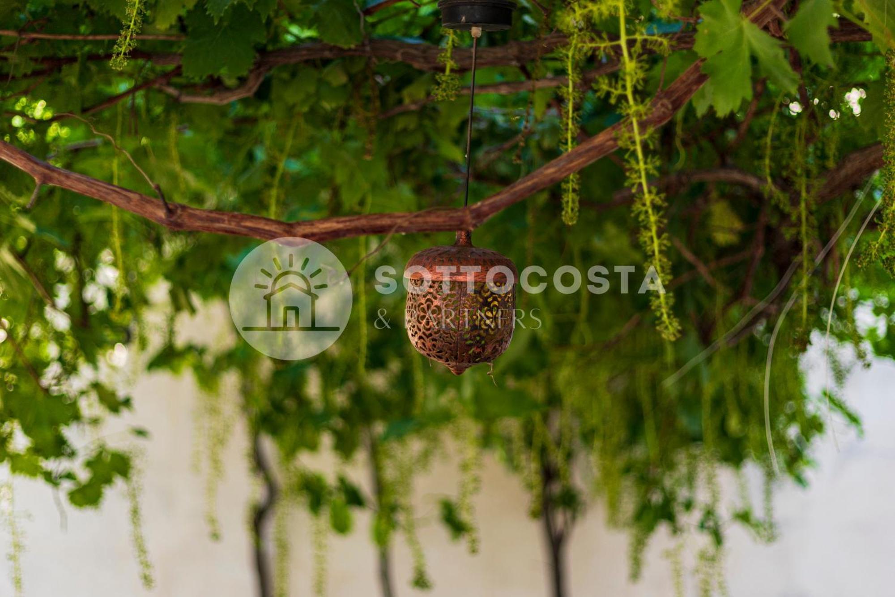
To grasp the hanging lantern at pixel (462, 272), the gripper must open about 0.12 meters.
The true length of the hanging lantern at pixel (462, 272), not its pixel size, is 0.48 meters.
